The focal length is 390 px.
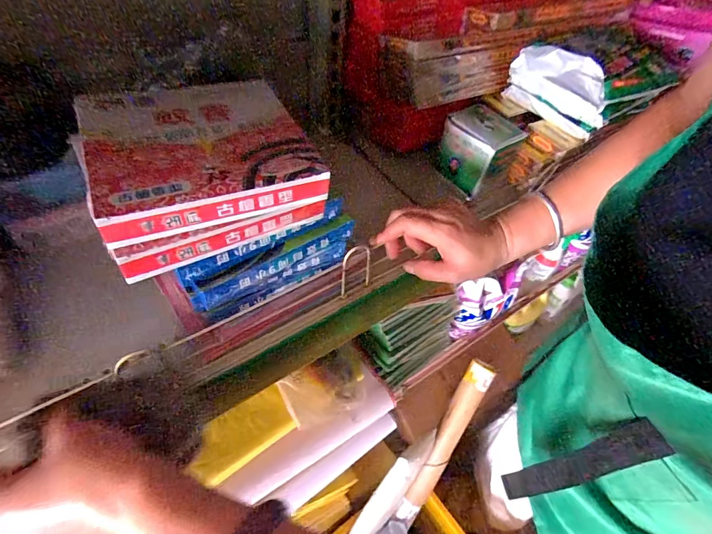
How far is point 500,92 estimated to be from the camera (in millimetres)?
561

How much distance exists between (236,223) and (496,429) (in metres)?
0.874

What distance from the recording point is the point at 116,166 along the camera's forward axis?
238 mm

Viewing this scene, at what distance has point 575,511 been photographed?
1.628 ft

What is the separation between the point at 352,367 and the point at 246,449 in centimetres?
18.4

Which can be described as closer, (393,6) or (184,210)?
(184,210)

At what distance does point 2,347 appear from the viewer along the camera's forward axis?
30.0 cm

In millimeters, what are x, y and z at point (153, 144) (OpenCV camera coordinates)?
(-133, -80, 254)

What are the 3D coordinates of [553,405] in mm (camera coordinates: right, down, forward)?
(274, 192, 538)

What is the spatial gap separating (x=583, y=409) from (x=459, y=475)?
647 millimetres

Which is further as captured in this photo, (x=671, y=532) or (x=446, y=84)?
(x=446, y=84)

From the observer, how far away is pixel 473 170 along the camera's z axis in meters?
0.514

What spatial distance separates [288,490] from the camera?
1.719ft

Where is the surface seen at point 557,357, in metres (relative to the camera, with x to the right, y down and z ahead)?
(0.282, 0.127, 0.545)

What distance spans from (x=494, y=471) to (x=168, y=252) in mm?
878

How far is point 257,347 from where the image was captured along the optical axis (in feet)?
1.162

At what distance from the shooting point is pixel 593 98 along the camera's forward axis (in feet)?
1.506

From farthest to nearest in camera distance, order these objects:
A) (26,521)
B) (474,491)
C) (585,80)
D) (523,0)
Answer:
(474,491), (523,0), (585,80), (26,521)

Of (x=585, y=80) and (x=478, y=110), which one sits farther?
(x=478, y=110)

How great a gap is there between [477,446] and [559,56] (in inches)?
35.96

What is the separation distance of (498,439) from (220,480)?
661mm

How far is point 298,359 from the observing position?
383 millimetres

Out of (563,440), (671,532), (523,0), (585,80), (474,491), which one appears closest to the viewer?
(671,532)
